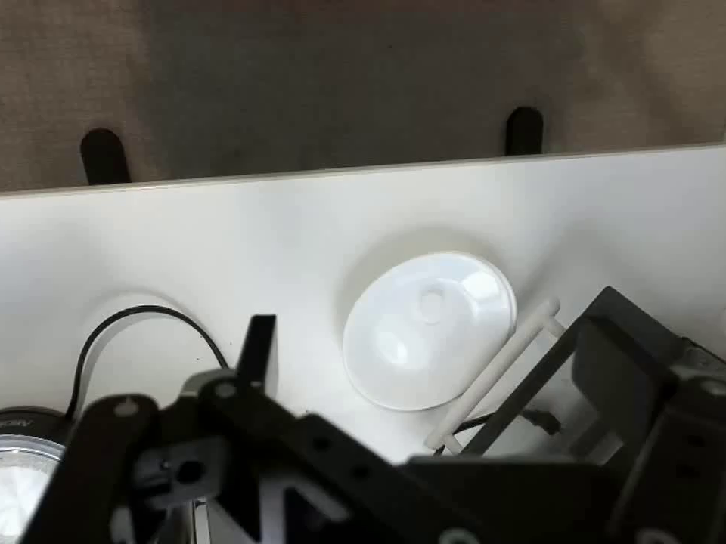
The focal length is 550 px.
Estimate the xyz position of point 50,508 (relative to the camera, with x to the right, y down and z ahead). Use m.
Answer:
(-0.047, 0.036, 0.080)

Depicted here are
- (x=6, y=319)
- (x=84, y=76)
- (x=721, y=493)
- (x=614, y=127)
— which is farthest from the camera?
(x=614, y=127)

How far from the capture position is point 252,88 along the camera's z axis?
3.839 feet

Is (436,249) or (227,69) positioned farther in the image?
(227,69)

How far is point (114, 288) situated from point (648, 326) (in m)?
0.497

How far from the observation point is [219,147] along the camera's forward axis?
1200mm

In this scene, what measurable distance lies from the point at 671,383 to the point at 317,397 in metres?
0.453

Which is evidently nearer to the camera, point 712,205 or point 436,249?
point 436,249

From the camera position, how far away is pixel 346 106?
1.227 metres

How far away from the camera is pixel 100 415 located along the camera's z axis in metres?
0.101

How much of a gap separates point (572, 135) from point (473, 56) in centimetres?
32.3

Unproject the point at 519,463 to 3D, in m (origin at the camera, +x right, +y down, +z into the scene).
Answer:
(0.027, 0.034, 0.100)

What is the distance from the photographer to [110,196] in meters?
0.430

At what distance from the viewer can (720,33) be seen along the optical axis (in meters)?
1.369

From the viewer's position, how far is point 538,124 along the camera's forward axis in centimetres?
130.6

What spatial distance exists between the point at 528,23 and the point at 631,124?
14.70 inches

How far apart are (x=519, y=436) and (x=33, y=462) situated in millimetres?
491

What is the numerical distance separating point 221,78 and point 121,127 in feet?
0.774

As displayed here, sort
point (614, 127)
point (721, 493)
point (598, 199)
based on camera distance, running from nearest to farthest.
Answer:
1. point (721, 493)
2. point (598, 199)
3. point (614, 127)

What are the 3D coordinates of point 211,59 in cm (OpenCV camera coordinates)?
(-31.5, -44.2, 113.2)

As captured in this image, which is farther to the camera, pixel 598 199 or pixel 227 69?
pixel 227 69

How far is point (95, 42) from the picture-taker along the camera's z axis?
1.075 m

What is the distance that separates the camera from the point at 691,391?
12.2 cm
